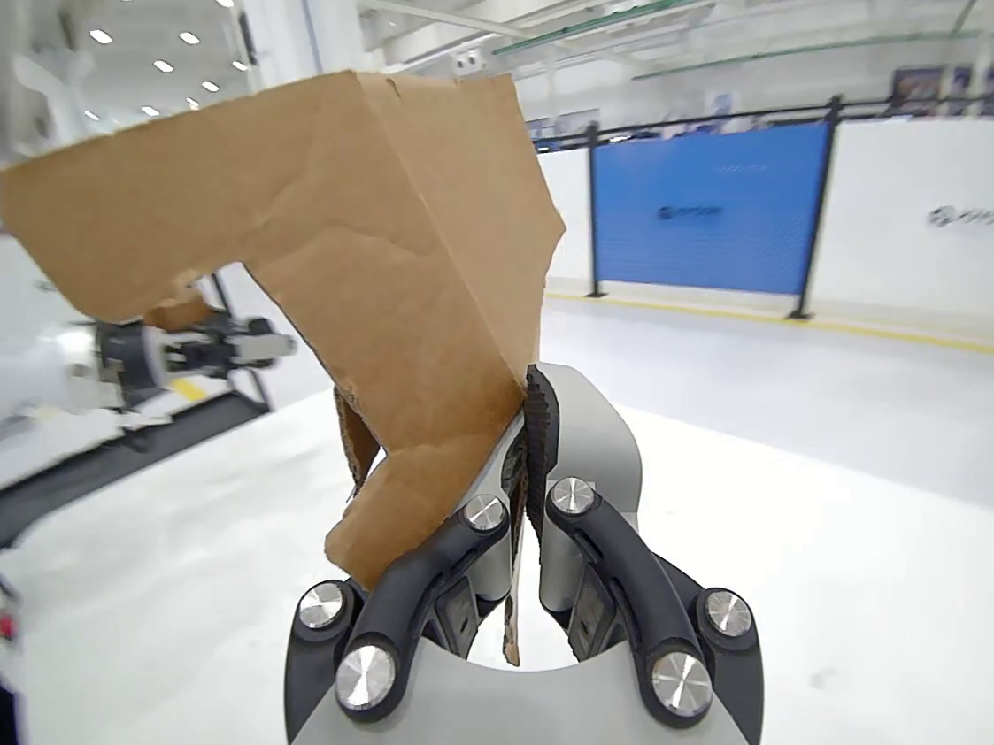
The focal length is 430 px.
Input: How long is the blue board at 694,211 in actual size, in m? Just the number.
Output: 1.354
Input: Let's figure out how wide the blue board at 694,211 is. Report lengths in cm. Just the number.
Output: 88.1
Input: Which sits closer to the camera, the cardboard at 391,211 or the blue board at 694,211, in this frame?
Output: cardboard
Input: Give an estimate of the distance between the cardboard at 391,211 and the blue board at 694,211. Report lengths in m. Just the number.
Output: 2.882
